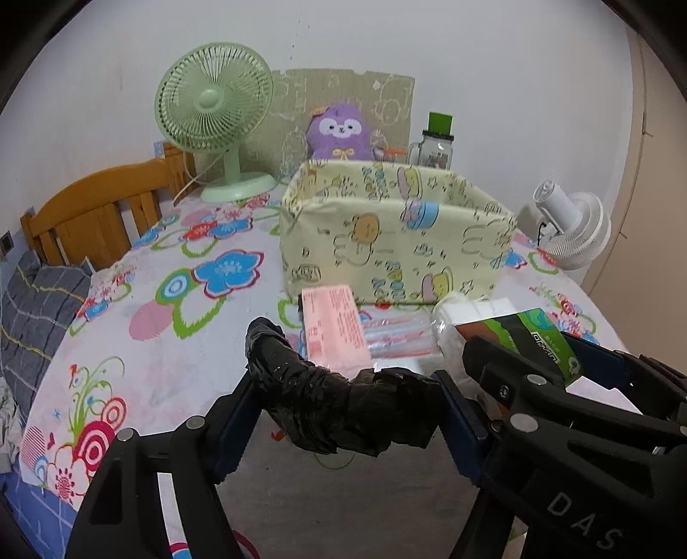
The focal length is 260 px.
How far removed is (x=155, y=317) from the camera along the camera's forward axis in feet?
0.70

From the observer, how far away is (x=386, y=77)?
465 millimetres

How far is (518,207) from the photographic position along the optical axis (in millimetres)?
720

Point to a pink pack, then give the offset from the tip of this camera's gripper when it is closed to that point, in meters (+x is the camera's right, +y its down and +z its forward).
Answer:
(335,331), offset (-0.007, -0.014, 0.042)

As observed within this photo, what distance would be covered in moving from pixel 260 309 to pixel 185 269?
134 millimetres

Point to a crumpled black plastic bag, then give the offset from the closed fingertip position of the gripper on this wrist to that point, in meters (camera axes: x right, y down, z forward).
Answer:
(326,400), offset (-0.006, -0.002, -0.048)

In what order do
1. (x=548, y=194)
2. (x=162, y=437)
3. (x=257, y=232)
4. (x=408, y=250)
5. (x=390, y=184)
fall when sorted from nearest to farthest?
(x=162, y=437) < (x=408, y=250) < (x=390, y=184) < (x=257, y=232) < (x=548, y=194)

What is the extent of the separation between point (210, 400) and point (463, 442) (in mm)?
163

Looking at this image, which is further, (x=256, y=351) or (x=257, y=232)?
(x=257, y=232)

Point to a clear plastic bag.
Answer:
(394,340)

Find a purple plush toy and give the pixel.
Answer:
[339, 133]

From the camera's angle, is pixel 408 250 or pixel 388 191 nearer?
pixel 408 250

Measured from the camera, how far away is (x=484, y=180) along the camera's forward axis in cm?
66.0

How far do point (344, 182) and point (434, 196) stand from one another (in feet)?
0.39

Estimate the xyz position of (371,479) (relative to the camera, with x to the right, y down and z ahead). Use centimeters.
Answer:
(1.5, 10.3, 12.6)

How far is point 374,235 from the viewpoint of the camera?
0.614 ft

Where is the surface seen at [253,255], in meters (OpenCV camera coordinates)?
(-0.111, -0.054, 0.302)

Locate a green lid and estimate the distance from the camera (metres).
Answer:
[441, 124], 0.441 metres

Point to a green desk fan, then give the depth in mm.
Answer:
[215,112], 312 mm

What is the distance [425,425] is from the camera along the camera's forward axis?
0.268 ft

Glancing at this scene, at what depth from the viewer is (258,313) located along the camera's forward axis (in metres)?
0.23

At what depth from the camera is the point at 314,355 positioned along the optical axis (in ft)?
0.52

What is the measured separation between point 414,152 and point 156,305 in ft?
1.92
